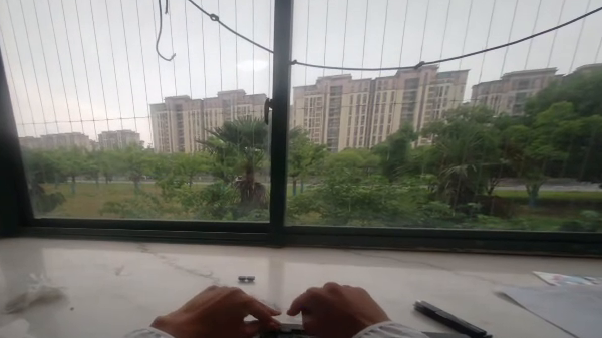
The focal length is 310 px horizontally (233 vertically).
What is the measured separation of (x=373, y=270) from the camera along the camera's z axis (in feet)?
2.24

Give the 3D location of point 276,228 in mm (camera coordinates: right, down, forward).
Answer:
(-64, 218, 860)

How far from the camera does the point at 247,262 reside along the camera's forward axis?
711 millimetres

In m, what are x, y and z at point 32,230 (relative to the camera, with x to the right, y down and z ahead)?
(-1.015, 0.286, 0.960)

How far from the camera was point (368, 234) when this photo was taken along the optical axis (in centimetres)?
91.5

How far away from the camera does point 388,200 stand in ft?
18.33

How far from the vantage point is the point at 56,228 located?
993 mm

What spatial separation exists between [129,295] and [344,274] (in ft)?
1.44

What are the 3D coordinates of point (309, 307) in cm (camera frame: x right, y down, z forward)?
(1.3, 20.4, 32.9)

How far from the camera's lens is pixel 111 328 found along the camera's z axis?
1.209ft

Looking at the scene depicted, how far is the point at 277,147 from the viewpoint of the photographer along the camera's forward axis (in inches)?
34.28

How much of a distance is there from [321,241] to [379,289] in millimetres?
328

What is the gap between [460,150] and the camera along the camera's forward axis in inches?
330.01

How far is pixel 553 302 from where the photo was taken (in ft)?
1.96

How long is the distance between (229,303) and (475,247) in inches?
32.62
